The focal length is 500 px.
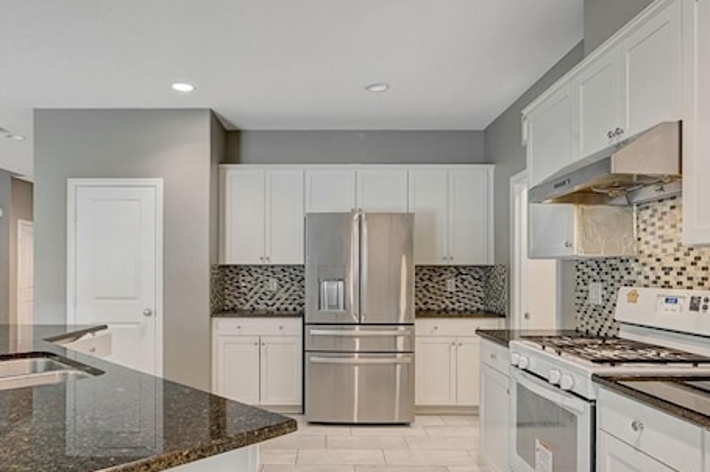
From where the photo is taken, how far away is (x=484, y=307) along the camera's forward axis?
4.99 m

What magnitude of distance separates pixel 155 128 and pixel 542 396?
3.61 meters

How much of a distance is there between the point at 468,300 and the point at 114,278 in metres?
3.29

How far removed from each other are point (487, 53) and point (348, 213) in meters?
1.58

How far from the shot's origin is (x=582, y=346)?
88.6 inches

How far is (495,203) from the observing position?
4.72m

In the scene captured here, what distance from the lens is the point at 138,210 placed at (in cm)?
417

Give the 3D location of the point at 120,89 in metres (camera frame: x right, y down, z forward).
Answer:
(-1.78, -1.10, 3.80)

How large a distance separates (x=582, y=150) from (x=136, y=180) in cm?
338

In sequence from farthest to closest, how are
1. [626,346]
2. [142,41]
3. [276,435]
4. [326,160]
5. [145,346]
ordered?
[326,160]
[145,346]
[142,41]
[626,346]
[276,435]

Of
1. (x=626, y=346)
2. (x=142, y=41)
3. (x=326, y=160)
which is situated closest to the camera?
(x=626, y=346)

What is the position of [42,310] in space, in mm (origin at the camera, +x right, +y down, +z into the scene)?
(-2655, 630, 4075)

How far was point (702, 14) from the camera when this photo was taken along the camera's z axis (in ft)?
5.72

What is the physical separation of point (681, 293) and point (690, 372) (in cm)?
43

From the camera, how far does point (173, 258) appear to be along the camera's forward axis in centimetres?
417

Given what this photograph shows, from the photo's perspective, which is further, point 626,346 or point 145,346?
point 145,346

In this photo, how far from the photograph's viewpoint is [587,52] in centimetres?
268

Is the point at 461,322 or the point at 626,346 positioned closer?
the point at 626,346

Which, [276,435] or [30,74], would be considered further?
[30,74]

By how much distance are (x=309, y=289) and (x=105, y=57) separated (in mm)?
2237

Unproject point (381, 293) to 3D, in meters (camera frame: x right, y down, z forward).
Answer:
(0.21, 0.48, 4.18)

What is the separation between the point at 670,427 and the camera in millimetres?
1428

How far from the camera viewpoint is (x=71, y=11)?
8.83 feet
